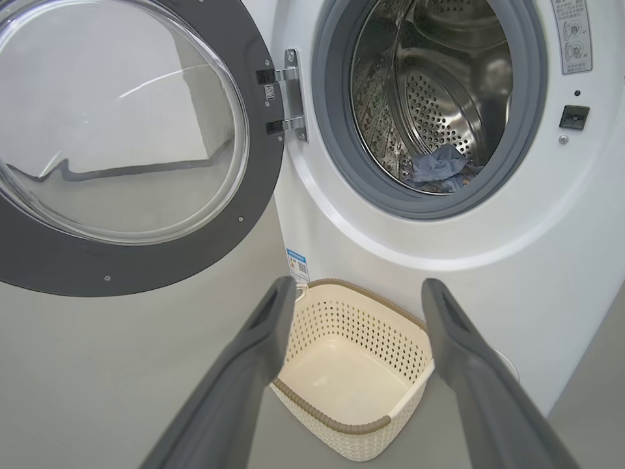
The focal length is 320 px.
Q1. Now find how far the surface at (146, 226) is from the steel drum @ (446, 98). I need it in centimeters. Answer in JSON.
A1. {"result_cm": 62.3}

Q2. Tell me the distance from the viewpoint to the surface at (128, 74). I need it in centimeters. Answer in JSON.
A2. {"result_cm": 38.9}

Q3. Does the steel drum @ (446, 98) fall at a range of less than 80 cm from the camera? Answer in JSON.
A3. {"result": true}

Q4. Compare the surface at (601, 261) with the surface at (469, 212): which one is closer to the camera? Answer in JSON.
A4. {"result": "surface at (601, 261)"}

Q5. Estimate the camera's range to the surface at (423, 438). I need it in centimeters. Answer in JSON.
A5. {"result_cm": 45.6}

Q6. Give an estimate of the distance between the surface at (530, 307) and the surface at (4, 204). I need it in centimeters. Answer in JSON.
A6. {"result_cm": 63.8}

